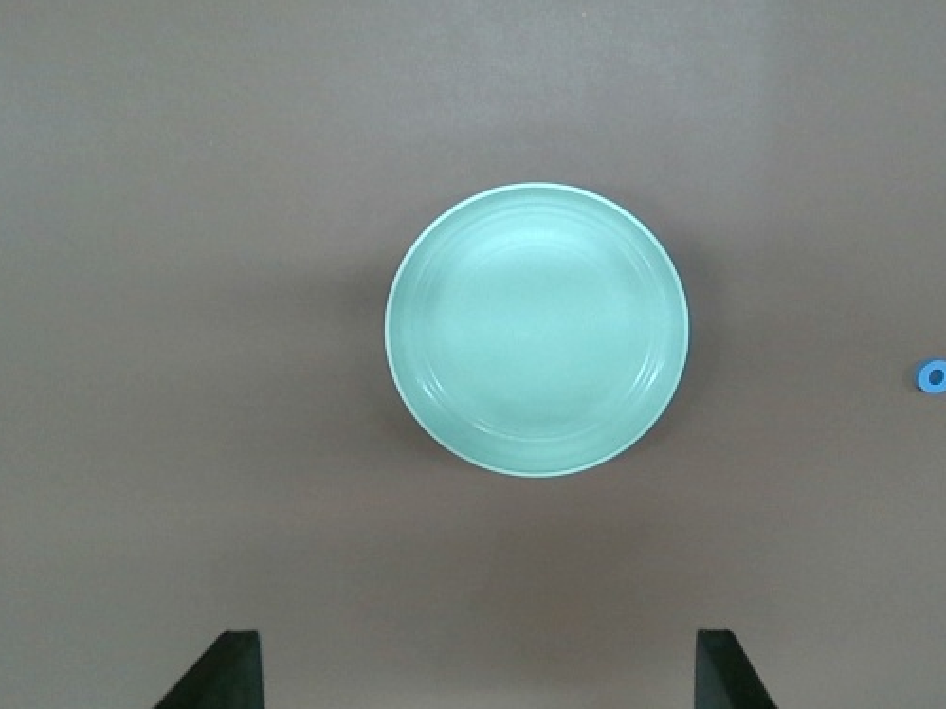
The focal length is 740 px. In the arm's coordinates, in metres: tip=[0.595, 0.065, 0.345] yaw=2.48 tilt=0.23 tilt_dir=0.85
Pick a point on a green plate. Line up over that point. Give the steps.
Green plate: pixel (541, 321)
Where the gripper would land: (517, 298)
Error right in the picture ≈ 0.016 m
Error up in the picture ≈ -0.017 m
Picture right, in the arm's axes = (cos(yaw), sin(yaw)) = (cos(2.48), sin(2.48)) = (-0.789, 0.614)
Picture up, in the arm's axes = (-sin(yaw), cos(yaw)) = (-0.614, -0.789)
Move = error right × picture right + error up × picture up = 0.016 × (-0.789, 0.614) + (-0.017) × (-0.614, -0.789) = (-0.002, 0.023) m
Goal = tip + move = (0.595, 0.065) + (-0.002, 0.023) = (0.593, 0.088) m
Length of the move = √((-0.002)² + 0.023²) = 0.023 m
Lined up before the move (within 0.02 m)? 0.023 ≥ 0.02, so no
